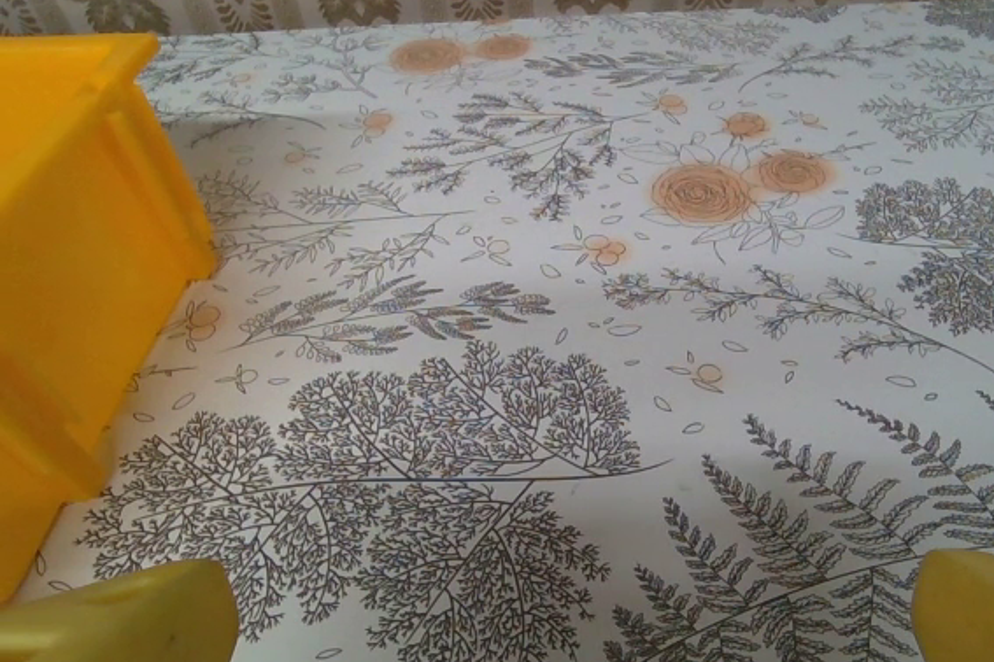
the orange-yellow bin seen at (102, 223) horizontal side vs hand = left
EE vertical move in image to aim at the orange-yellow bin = up
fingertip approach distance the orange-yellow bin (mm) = 125
